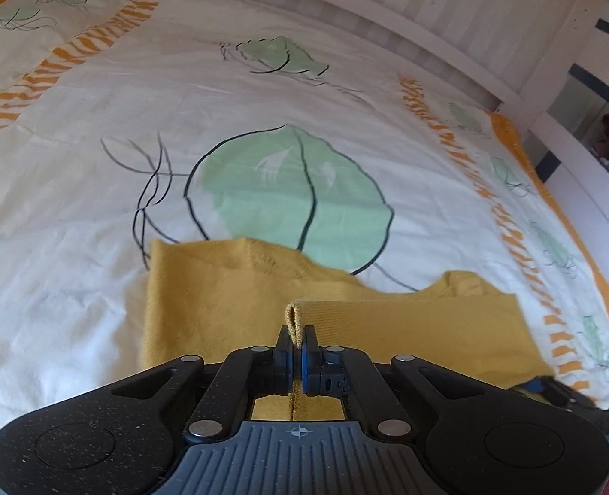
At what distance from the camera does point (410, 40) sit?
86.8 cm

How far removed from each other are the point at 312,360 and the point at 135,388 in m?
0.058

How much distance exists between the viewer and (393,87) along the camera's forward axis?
82.8 cm

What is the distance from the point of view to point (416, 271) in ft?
1.086

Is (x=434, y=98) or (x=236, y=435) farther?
(x=434, y=98)

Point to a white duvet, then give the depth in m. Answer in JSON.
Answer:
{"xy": [88, 189], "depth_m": 0.239}

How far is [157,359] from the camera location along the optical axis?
172 millimetres

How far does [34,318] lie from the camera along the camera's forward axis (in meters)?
0.152

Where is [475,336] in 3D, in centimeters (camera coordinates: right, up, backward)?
(18.0, -9.2, -29.2)

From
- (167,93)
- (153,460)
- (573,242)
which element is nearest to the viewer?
(153,460)

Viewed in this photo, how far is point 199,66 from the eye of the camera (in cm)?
48.8

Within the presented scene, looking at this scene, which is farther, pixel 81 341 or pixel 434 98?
pixel 434 98

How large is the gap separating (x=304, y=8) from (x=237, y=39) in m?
0.319

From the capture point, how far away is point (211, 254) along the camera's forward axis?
25.1 cm

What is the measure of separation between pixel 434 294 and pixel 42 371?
34.8 cm

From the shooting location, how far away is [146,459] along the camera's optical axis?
0.045 metres

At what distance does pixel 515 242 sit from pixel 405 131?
12.21 inches

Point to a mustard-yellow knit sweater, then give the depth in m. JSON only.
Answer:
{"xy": [225, 301], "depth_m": 0.226}

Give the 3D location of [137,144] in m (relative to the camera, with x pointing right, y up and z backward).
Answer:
(-0.182, 0.115, -0.304)
